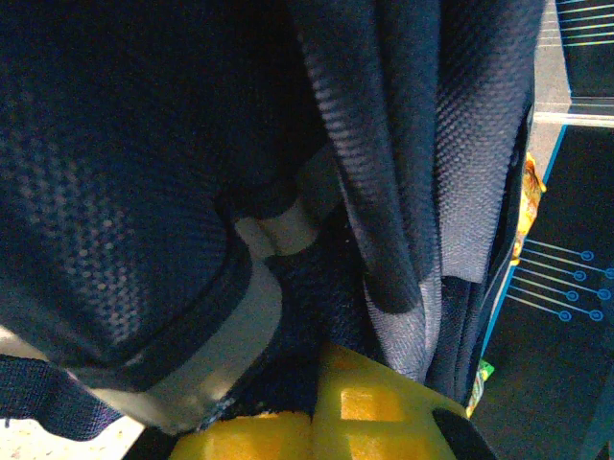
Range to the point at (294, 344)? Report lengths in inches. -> ~2.8 in
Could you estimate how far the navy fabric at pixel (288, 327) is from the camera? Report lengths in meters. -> ~0.069 m
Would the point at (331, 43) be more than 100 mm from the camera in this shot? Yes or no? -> No
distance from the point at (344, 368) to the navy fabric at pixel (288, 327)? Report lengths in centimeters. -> ~1.7 cm
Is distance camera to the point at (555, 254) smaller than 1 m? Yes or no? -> Yes
